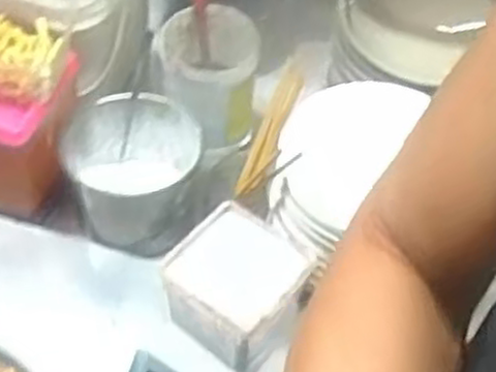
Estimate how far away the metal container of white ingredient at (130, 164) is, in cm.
87.8
